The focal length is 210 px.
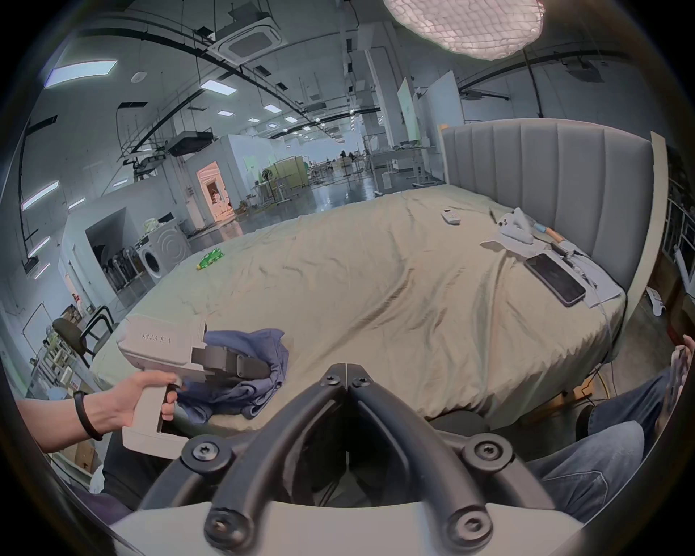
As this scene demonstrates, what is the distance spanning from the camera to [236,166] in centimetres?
565.8

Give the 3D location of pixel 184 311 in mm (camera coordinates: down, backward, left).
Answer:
(115, -556, 561)

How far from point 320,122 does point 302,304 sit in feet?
25.572

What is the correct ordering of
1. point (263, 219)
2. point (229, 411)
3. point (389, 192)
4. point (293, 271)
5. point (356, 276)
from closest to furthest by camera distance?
1. point (229, 411)
2. point (356, 276)
3. point (293, 271)
4. point (389, 192)
5. point (263, 219)

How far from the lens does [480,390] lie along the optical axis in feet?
0.668

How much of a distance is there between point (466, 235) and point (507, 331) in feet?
1.175

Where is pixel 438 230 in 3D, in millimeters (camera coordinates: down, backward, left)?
(-150, -598, -287)

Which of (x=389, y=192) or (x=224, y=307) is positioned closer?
(x=224, y=307)

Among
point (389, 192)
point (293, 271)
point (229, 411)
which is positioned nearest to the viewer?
point (229, 411)

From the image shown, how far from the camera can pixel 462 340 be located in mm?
275

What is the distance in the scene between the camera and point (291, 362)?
0.318 metres

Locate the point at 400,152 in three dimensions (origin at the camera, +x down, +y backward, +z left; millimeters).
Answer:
(-2006, -2828, -852)

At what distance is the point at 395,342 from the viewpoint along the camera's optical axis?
0.308 metres

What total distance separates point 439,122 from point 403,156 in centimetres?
89.7

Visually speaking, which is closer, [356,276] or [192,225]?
[356,276]

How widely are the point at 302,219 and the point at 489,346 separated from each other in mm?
1065

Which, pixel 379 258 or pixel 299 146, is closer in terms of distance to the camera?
pixel 379 258

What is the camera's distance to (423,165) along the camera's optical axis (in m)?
3.766

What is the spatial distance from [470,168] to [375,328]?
3.082 feet

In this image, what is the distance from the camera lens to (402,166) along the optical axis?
5.204 meters

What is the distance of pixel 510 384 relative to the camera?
0.194 metres

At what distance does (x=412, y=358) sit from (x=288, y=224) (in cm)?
101.1

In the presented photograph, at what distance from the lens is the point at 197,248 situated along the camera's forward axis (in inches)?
164.98
